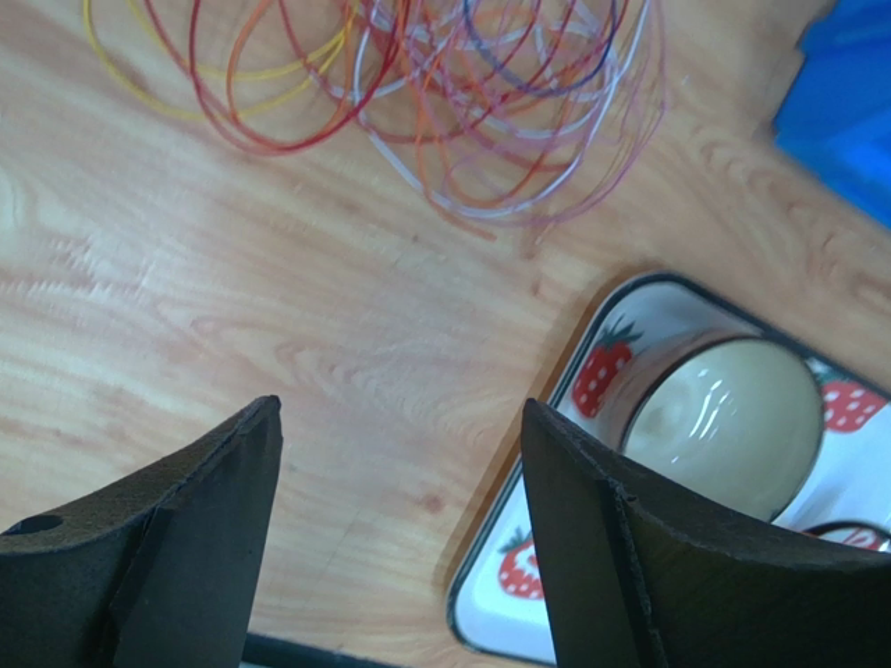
What's the distance from the claw tips to the blue bin near x=883, y=117?
11.2 inches.
